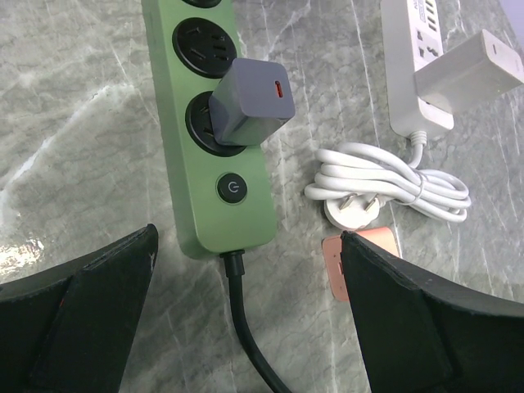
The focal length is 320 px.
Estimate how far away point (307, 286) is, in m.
0.206
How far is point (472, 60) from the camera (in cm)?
23.1
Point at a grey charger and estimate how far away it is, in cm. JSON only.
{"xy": [251, 104], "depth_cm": 13.5}
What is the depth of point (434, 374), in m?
0.071
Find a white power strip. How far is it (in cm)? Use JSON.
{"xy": [410, 20], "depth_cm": 29.5}
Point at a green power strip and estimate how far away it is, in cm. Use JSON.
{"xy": [214, 227], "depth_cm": 15.3}
